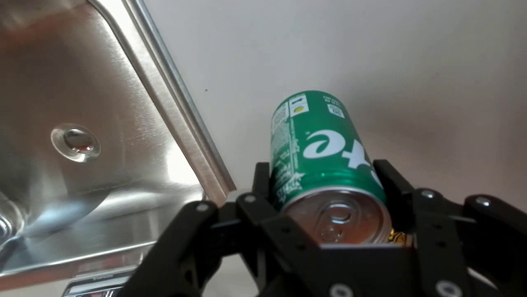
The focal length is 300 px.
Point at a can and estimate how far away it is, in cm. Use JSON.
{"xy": [326, 187], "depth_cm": 12.4}
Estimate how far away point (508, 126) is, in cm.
28.1
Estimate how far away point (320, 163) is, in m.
0.133
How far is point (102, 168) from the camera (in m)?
0.458
